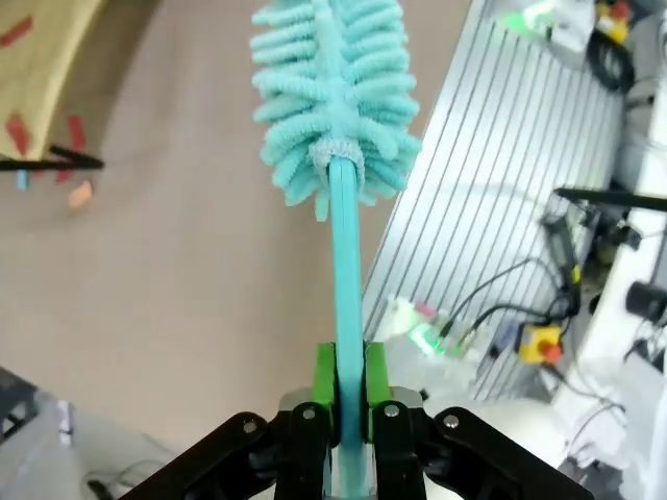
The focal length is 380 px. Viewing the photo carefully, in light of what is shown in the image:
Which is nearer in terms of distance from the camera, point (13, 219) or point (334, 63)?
point (334, 63)

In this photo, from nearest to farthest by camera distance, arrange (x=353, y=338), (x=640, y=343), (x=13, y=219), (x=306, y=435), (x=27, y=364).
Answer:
(x=306, y=435), (x=353, y=338), (x=13, y=219), (x=27, y=364), (x=640, y=343)

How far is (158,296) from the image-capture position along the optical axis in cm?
47.9

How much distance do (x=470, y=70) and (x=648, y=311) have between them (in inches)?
24.12

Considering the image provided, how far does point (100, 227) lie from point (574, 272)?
86.3 centimetres

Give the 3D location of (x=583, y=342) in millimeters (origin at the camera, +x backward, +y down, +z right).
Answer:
(-664, 178, 511)

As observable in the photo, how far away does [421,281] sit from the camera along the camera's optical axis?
2.234 feet

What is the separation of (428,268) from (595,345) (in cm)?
41.2

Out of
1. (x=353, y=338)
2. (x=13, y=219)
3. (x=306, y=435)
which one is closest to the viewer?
(x=306, y=435)

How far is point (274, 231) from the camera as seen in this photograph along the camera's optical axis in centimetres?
48.5

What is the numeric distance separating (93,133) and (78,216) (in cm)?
11.6

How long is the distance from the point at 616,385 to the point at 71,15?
1.017 m

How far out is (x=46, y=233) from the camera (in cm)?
43.5

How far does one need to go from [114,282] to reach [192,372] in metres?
0.171

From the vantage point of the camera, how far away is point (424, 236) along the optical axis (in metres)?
0.667

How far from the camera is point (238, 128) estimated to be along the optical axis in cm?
45.1

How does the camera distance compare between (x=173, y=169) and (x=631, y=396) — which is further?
(x=631, y=396)

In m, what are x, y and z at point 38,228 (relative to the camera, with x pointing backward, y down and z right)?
(-0.431, -0.042, -0.442)

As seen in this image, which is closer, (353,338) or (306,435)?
(306,435)

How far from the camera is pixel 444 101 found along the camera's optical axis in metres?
0.624

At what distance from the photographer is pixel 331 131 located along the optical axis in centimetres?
12.5

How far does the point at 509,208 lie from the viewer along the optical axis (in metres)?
0.679

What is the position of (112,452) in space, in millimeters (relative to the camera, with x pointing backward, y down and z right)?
(-1467, 974, -1127)
